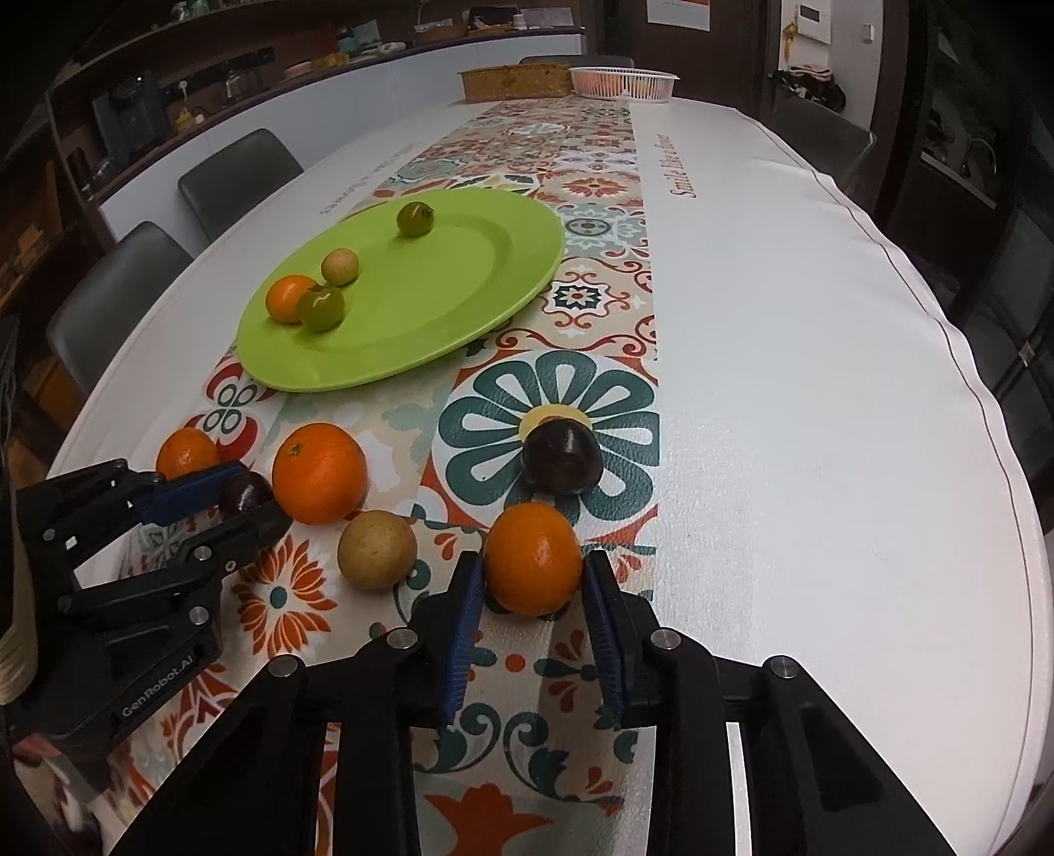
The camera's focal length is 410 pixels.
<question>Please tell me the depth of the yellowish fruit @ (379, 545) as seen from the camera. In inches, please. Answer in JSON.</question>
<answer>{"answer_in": 4.7}</answer>
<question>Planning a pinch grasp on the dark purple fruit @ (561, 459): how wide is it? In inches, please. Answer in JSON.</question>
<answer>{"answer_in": 1.1}</answer>
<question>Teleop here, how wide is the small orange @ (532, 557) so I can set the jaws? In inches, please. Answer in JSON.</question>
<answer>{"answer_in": 1.1}</answer>
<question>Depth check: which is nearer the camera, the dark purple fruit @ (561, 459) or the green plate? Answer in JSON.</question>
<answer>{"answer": "dark purple fruit"}</answer>
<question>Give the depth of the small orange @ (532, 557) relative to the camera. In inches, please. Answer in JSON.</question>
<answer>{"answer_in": 4.3}</answer>
